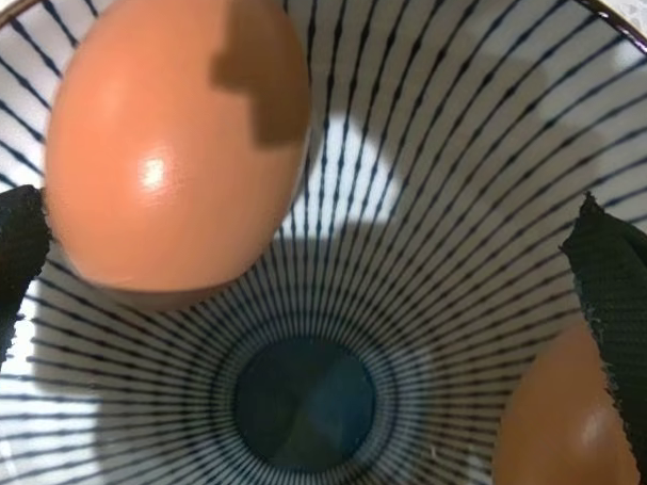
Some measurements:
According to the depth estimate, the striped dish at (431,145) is 15 centimetres from the camera.
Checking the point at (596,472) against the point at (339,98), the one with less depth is the point at (596,472).
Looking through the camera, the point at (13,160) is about 13 centimetres away.
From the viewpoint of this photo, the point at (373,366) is 16 centimetres away.
